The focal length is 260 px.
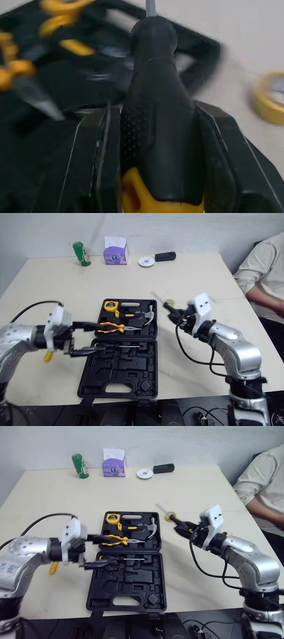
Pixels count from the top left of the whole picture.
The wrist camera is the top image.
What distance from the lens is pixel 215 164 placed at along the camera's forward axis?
0.217 feet

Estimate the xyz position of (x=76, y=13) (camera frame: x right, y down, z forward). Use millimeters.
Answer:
(-75, -105, 285)

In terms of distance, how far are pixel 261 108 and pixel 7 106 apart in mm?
208

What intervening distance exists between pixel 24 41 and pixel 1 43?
1.01 inches

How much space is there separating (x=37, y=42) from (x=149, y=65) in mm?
204

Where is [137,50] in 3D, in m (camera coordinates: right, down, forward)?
(-0.002, -0.026, 0.120)

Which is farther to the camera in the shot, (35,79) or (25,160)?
(35,79)

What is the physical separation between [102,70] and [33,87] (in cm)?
6.2

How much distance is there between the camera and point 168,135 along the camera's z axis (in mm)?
75

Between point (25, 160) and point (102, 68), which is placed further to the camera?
point (102, 68)

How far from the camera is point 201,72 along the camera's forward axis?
218mm

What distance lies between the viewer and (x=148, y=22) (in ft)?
0.43

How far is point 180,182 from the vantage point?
0.226ft

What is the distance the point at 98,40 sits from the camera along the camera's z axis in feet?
0.84

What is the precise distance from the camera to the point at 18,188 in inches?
6.57

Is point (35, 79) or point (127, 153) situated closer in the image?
point (127, 153)

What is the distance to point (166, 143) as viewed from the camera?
0.07 meters
